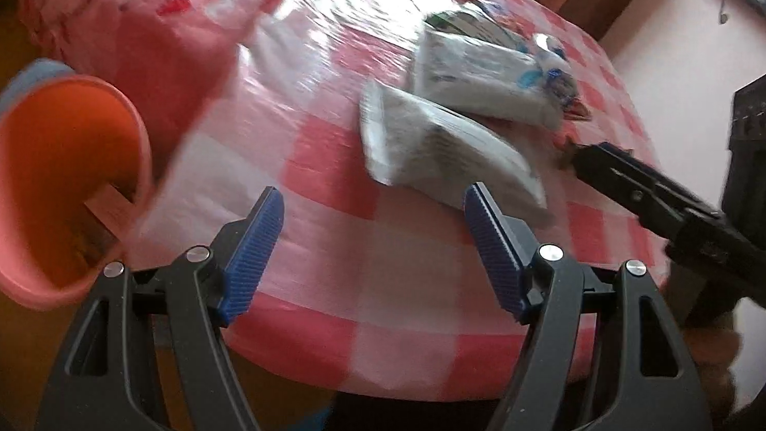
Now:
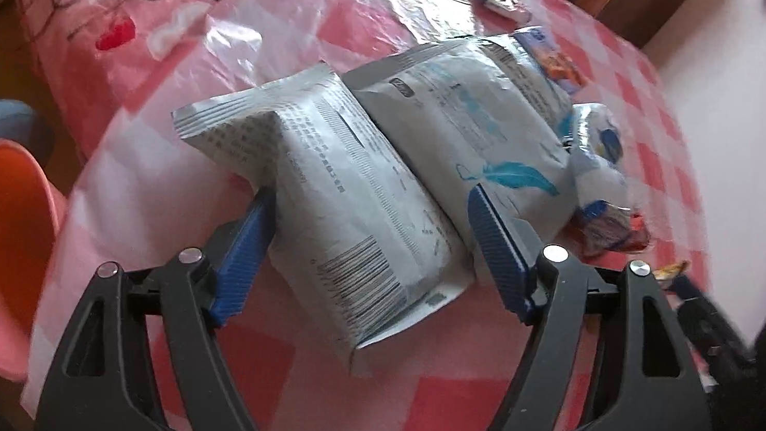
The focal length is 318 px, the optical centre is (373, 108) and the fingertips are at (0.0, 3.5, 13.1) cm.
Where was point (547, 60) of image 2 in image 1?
[499, 18]
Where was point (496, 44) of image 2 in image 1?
[465, 13]
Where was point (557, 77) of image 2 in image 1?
[508, 27]
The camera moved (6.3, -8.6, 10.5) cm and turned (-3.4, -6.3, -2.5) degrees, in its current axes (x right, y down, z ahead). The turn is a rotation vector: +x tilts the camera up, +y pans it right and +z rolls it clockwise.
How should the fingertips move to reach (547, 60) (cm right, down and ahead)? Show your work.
Match in image 1: (499, 18)
Lens distortion: too large to triangulate
Estimated depth ≈ 23.1 cm
Right of the camera ≈ 14.2 cm
Down from the camera ≈ -4.0 cm
Offset = (right, down, depth) - fingertips = (14.2, -4.0, 23.1) - (0.0, 3.5, 13.1) = (14.2, -7.5, 10.0) cm
Between the fingers? no
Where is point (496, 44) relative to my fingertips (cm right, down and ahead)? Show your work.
Match in image 1: (465, 13)
Lens distortion: too large to triangulate
Estimated depth ≈ 21.1 cm
Right of the camera ≈ 8.8 cm
Down from the camera ≈ -4.6 cm
Offset = (right, down, depth) - fingertips = (8.8, -4.6, 21.1) - (0.0, 3.5, 13.1) = (8.8, -8.1, 8.0) cm
Between the fingers? no
